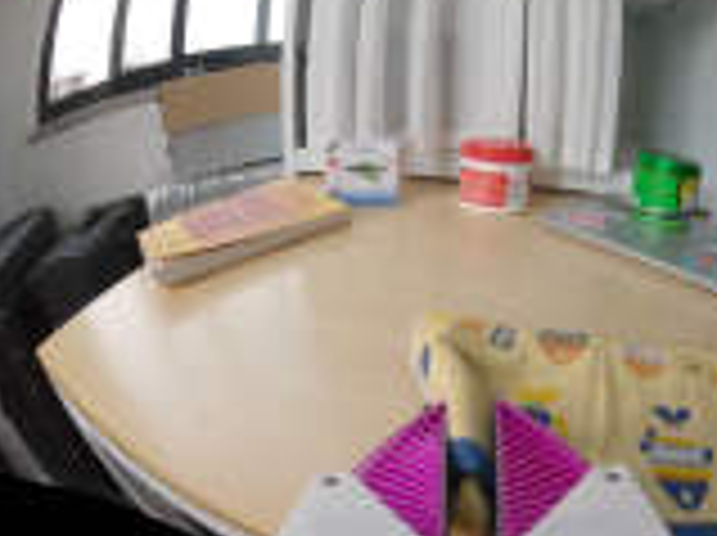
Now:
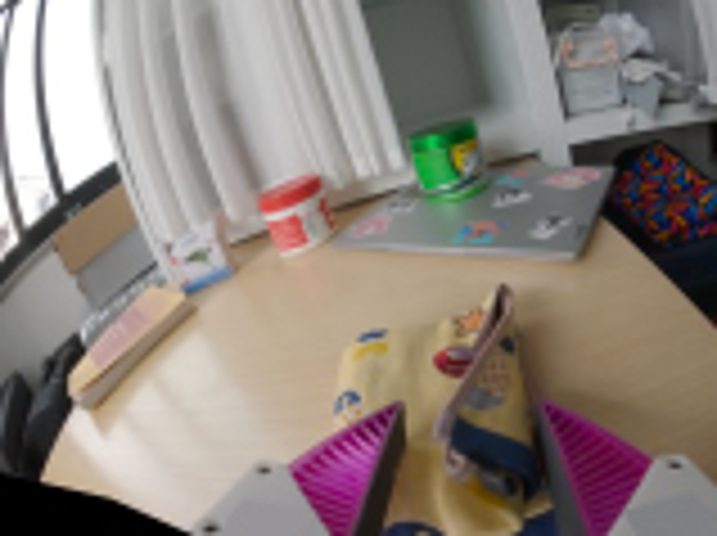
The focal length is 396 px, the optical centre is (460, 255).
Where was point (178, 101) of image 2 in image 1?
[395, 6]
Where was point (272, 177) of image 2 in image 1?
[470, 127]
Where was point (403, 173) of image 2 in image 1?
[605, 180]
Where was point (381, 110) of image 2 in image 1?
[608, 113]
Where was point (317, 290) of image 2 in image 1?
[532, 260]
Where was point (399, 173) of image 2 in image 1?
[601, 179]
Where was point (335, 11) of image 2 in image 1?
[601, 2]
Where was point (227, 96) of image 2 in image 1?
[451, 28]
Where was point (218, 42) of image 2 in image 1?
out of view
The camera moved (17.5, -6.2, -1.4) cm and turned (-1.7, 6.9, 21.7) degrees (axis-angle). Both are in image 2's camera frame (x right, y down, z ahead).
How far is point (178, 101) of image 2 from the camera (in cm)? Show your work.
Same point in image 1: (395, 6)
Lens distortion: too large to triangulate
Estimated depth ≈ 48.6 cm
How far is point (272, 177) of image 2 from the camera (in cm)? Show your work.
Same point in image 1: (470, 127)
Lens distortion: too large to triangulate
Estimated depth ≈ 59.4 cm
